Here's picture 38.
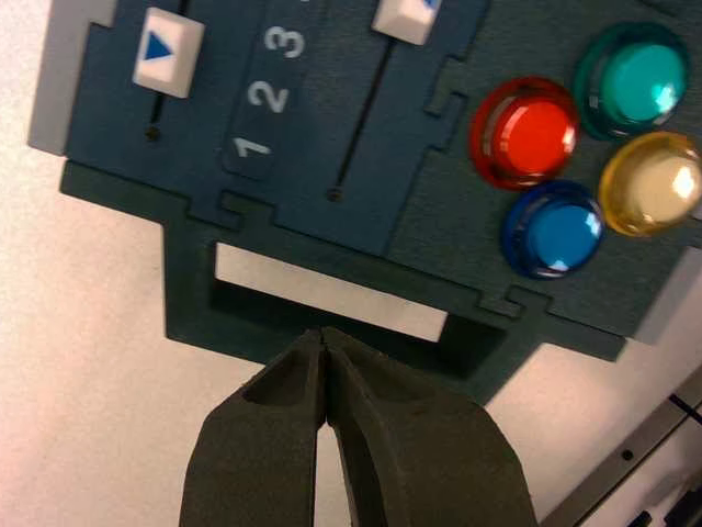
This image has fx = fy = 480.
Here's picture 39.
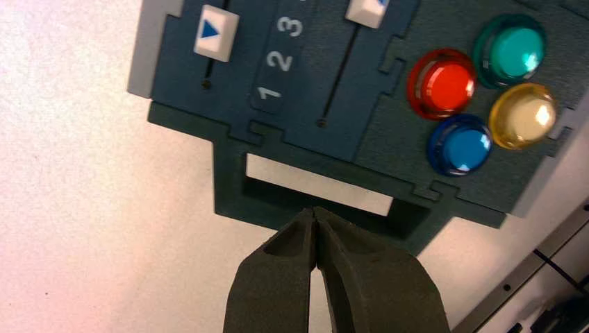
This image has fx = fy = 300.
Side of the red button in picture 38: right.
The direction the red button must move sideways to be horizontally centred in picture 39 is left.
